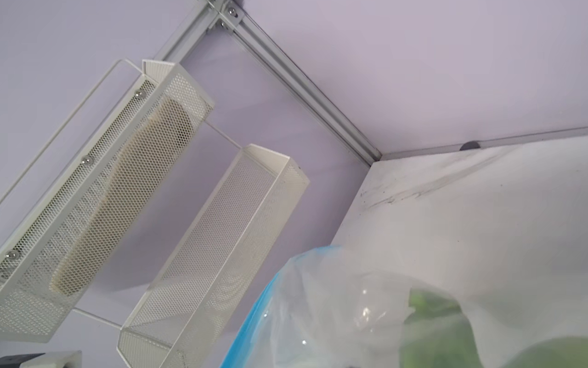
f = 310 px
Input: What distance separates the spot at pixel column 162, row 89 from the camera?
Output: 397mm
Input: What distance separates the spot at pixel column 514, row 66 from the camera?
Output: 325mm
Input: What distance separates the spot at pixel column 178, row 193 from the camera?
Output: 538mm
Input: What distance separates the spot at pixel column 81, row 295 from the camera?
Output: 391mm
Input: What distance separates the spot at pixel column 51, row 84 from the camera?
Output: 492mm
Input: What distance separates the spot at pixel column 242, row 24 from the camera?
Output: 576mm
